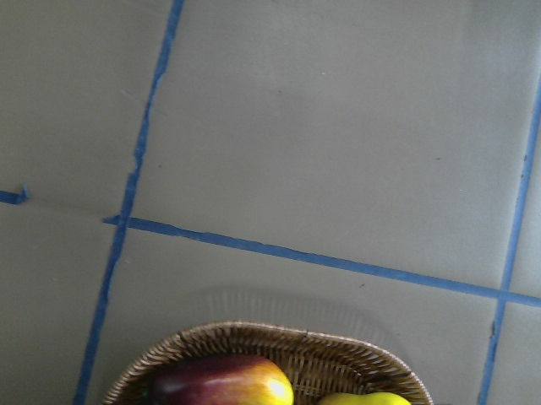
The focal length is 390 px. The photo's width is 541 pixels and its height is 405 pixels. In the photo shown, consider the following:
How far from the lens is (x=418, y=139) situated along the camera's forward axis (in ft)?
1.344

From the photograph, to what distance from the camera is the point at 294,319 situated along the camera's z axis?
0.388m

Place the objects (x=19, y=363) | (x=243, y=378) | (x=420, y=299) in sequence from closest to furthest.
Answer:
(x=243, y=378) < (x=19, y=363) < (x=420, y=299)

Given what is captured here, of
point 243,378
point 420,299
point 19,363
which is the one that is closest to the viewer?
point 243,378

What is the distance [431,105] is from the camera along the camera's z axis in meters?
0.412

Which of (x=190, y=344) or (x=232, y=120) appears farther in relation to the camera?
(x=232, y=120)

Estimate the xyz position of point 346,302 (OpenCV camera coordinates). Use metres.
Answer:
(0.076, 0.103, 0.396)

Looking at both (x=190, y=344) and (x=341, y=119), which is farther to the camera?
(x=341, y=119)

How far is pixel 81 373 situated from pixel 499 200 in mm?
455

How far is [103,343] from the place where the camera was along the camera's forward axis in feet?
1.191

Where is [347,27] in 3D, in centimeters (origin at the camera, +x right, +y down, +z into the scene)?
(7.7, -17.8, 40.0)

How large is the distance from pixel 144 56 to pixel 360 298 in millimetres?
318

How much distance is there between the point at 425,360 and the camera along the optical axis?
0.407 meters

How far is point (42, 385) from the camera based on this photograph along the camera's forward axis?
356 millimetres

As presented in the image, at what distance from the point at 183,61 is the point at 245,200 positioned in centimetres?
14.7

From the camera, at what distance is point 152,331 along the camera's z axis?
369mm

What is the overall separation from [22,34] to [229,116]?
0.663ft

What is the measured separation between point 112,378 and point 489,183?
1.409 feet

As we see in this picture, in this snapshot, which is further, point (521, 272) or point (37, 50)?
point (521, 272)

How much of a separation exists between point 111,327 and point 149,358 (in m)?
0.061

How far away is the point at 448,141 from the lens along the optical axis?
0.414 metres

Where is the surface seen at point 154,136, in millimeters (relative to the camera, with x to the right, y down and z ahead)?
(-112, -62, 372)

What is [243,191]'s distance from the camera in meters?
0.383
